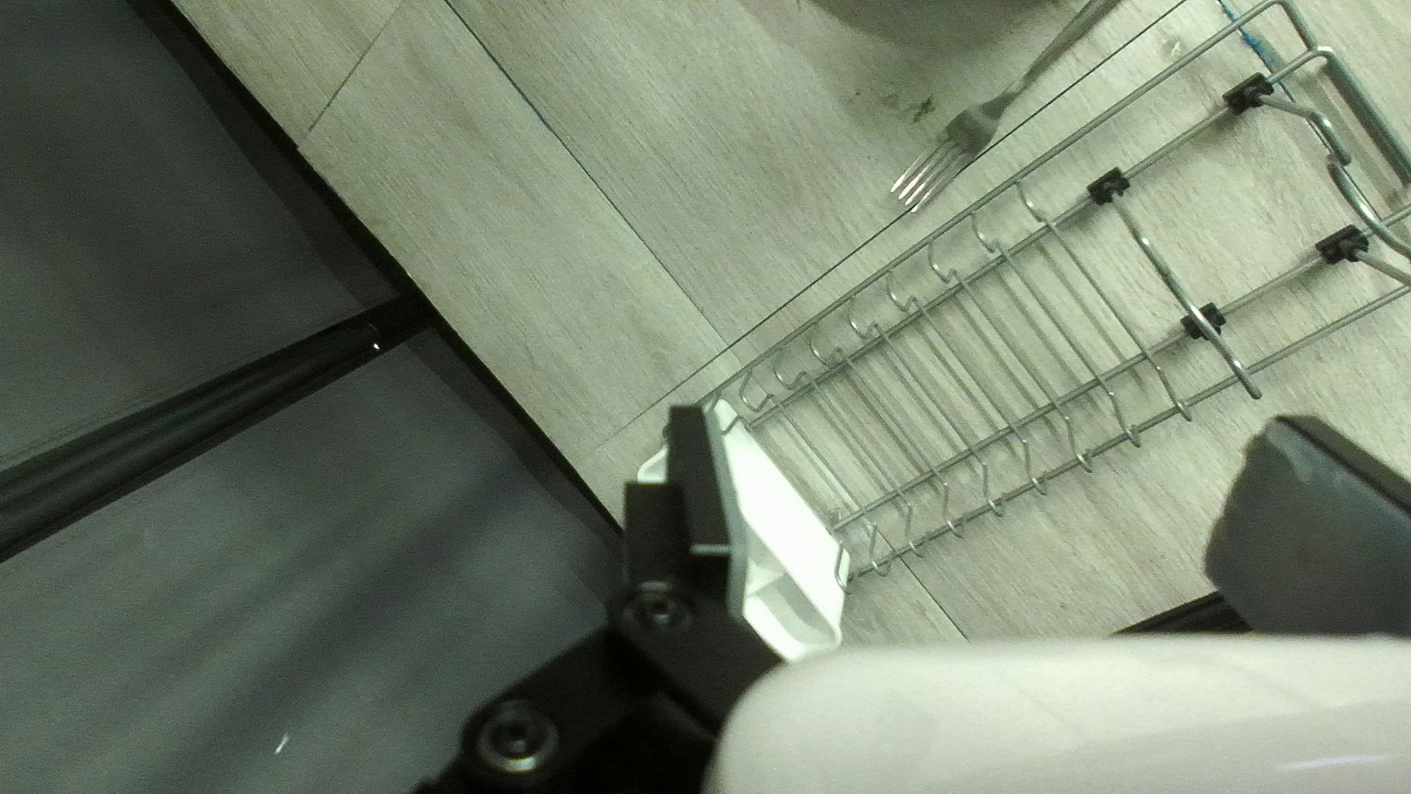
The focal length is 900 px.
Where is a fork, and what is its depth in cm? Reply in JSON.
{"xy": [937, 166], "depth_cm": 50.5}
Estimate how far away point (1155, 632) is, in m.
0.558
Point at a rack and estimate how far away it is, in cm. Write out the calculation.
Location: (954, 387)
Edges: (995, 187), (1160, 422)
Size in pixels = √((1160 − 995)² + (422 − 187)²) = 287 px
Actual size ≈ 16.5 cm
Depth = focal length × actual size ÷ size in pixels = 900 × 16.5 ÷ 287 = 51.7 cm
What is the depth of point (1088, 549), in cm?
55.9
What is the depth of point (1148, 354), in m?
0.501
